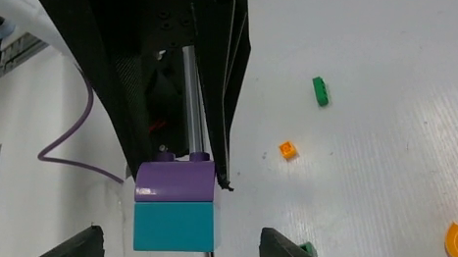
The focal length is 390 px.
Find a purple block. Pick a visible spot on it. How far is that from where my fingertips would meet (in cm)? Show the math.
Where the fingertips would meet: at (180, 235), depth ≈ 14.9 cm
Purple block: at (163, 181), depth ≈ 15.3 cm
Ahead = object depth - fingertip depth = 15.3 - 14.9 = 0.4 cm
Right of the fingertips ≈ -0.7 cm
Down from the fingertips ≈ -2.1 cm
Straight-line distance = √(ahead² + right² + down²) = √(0.4² + (-0.7)² + (-2.1)²) = 2.2 cm
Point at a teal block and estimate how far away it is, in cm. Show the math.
Location: (165, 226)
Edge pixels: (133, 227), (215, 227)
Size in pixels = 215 - 133 = 82 px
Real size ≈ 3.2 cm
Distance from the camera = focal length × real size / size in pixels = 390 × 3.2 / 82 = 15.2 cm
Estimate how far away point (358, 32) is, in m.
0.474
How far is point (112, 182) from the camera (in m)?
0.644
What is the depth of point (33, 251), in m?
0.693
